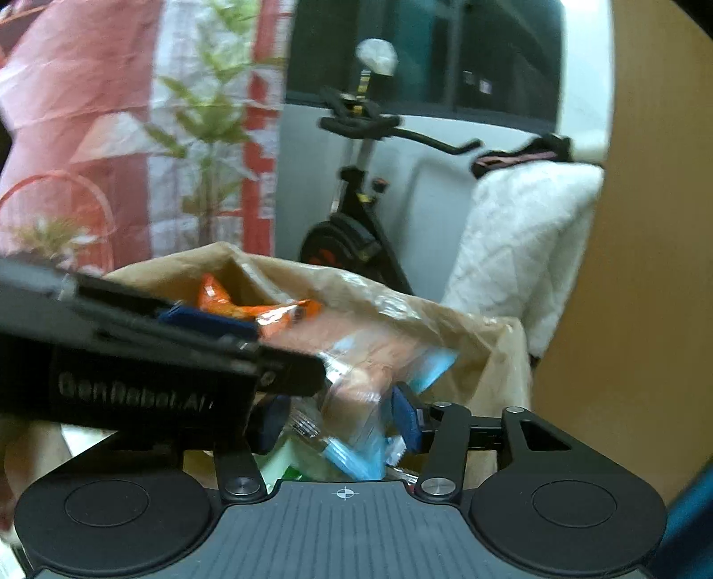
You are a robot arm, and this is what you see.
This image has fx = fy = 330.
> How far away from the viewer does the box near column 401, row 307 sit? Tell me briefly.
The z-distance from the camera to the box near column 401, row 307 is 27 cm.
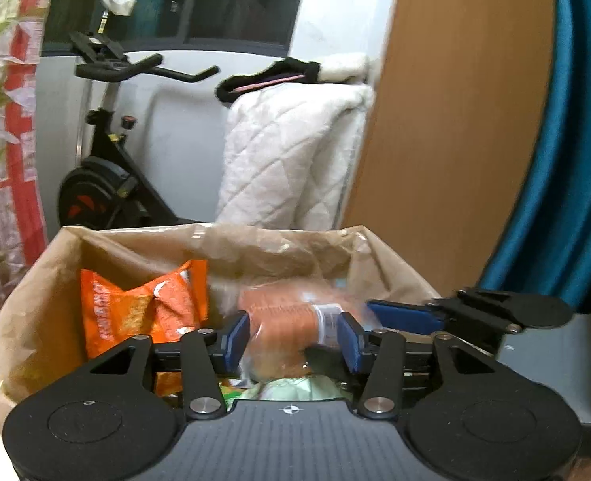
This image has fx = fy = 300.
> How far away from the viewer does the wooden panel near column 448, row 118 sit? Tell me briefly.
The z-distance from the camera to the wooden panel near column 448, row 118 is 43 cm.
